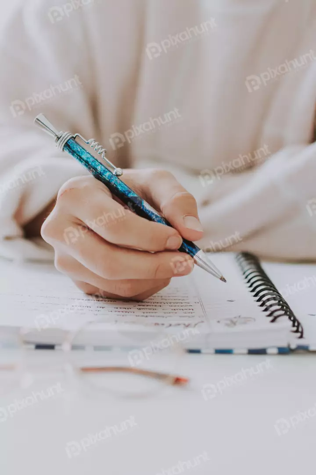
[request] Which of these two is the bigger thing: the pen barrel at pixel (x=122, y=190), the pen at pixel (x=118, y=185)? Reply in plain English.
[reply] The larger object between the pen barrel at pixel (x=122, y=190) and the pen at pixel (x=118, y=185) turns out to be the pen.
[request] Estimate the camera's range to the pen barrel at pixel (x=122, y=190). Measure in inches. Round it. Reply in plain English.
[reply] The distance from the camera to the pen barrel at pixel (x=122, y=190) is 11 inches.
